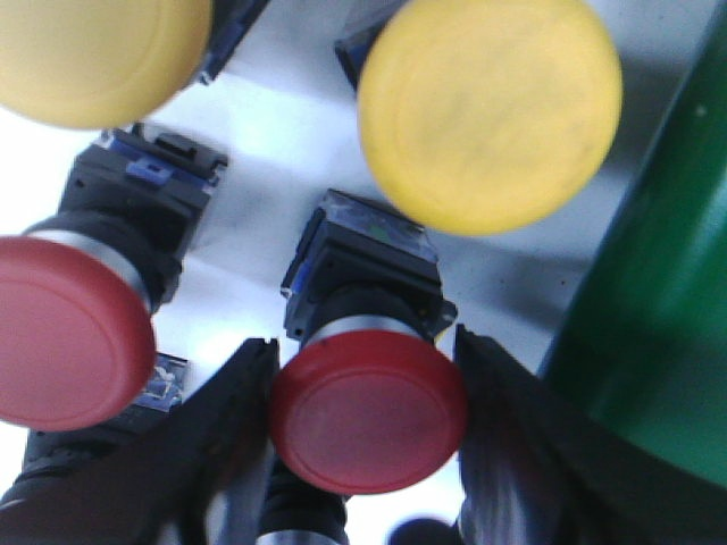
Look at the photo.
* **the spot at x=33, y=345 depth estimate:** 9.2 centimetres.
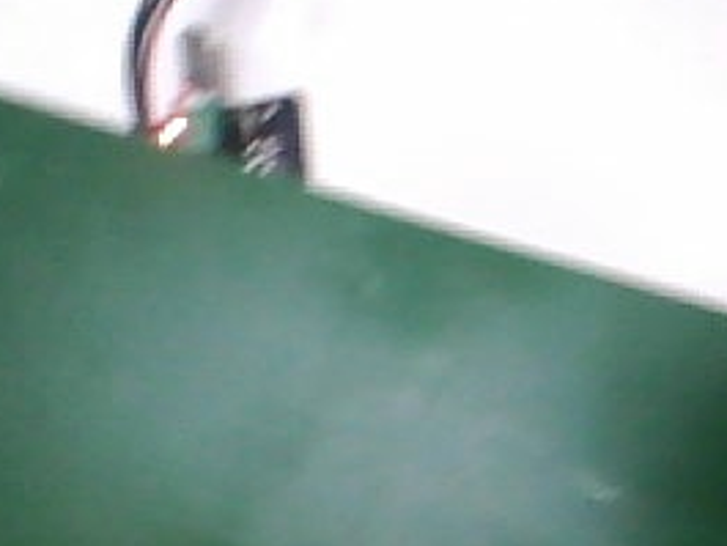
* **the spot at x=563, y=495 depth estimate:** 20.2 centimetres.
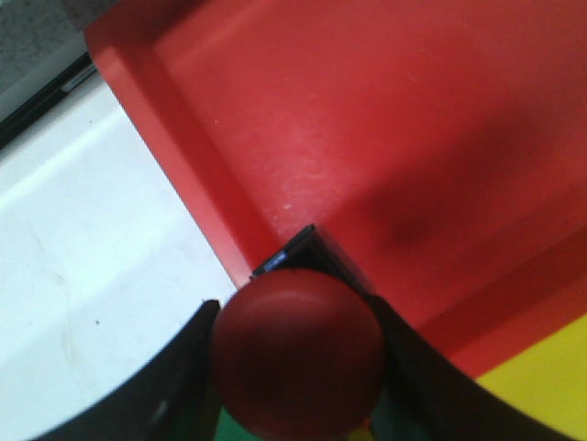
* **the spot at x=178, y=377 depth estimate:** 7.8 centimetres.
